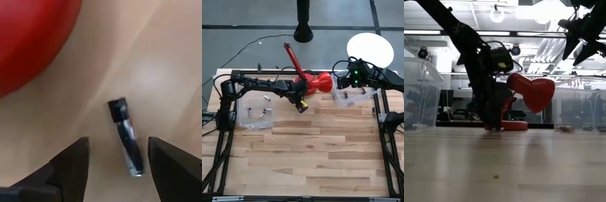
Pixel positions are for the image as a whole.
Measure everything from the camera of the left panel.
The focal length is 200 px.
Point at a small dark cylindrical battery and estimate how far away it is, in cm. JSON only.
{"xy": [127, 138], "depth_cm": 10.7}
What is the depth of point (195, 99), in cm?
11.6
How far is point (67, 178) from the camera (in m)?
0.063
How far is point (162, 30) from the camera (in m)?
0.113
